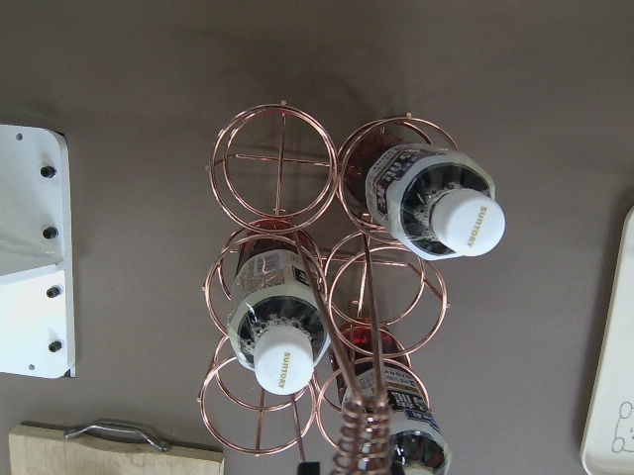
Query: In this image, is pixel (97, 365) over 30 centimeters away from the camera?
a) Yes
b) No
Result: a
Query: What's the distance to pixel (330, 292) from the camera position?
a) 27.3 centimeters
b) 44.5 centimeters
c) 10.3 centimeters
d) 16.8 centimeters
Result: b
Query: depth of pixel (106, 33)
a) 29.0 centimeters
b) 41.6 centimeters
Result: b
Query: How far away from the viewer does pixel (238, 184) sit?
a) 44.0 centimeters
b) 22.8 centimeters
c) 6.1 centimeters
d) 11.9 centimeters
Result: a
